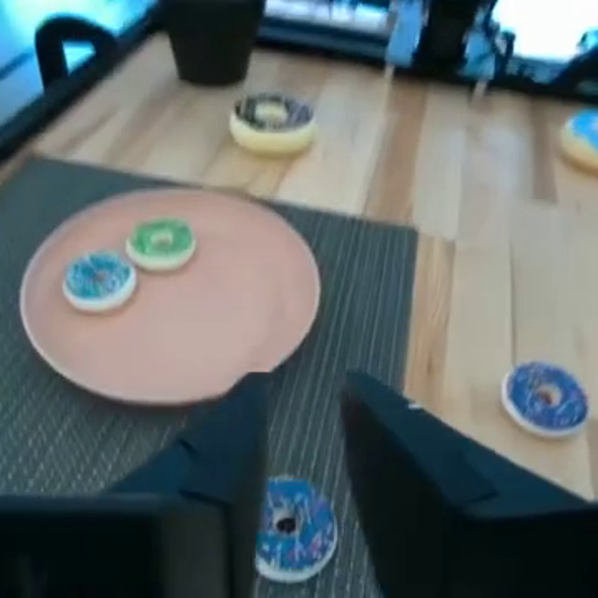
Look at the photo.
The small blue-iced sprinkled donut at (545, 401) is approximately 48 mm in width.
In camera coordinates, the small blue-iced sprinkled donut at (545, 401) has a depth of 323 mm.
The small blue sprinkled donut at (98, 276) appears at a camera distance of 366 mm.
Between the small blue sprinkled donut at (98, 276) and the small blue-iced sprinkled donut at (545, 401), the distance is 295 mm.
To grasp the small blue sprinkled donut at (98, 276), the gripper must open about 48 mm.
